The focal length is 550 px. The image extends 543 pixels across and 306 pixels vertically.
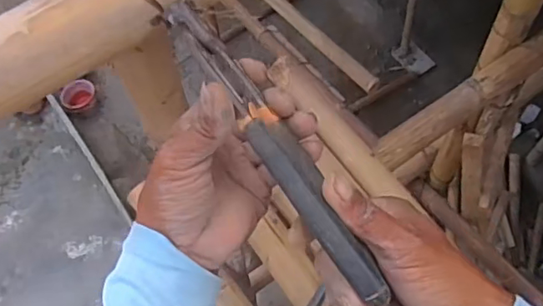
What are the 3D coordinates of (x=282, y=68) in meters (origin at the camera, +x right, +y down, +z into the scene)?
(0.020, -0.151, 0.982)

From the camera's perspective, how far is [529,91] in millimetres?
1714

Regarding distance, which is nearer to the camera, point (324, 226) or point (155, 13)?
point (324, 226)

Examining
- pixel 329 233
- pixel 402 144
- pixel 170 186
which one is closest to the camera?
pixel 329 233

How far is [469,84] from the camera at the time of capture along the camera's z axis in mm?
1001

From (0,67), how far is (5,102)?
24 millimetres

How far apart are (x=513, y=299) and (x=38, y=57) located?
323 millimetres

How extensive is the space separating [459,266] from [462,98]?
0.743 m

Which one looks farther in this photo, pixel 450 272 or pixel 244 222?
pixel 244 222

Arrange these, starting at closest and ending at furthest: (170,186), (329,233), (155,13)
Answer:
(329,233) < (170,186) < (155,13)

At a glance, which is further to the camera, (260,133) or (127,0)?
(127,0)

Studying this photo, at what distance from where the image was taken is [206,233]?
0.356 m

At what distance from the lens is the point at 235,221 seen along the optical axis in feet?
1.194

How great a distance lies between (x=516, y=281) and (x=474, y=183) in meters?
0.339

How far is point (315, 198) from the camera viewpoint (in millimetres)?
306

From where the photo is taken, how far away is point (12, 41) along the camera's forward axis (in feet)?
1.145

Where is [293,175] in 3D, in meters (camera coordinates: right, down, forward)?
(0.013, 0.013, 0.313)

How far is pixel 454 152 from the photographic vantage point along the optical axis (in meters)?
1.473

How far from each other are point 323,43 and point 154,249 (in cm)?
159.3

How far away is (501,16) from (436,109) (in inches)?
8.45

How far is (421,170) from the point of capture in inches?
65.53

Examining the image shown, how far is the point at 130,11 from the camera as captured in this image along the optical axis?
1.204ft

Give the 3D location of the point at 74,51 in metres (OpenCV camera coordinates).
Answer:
(-0.128, -0.066, 0.363)
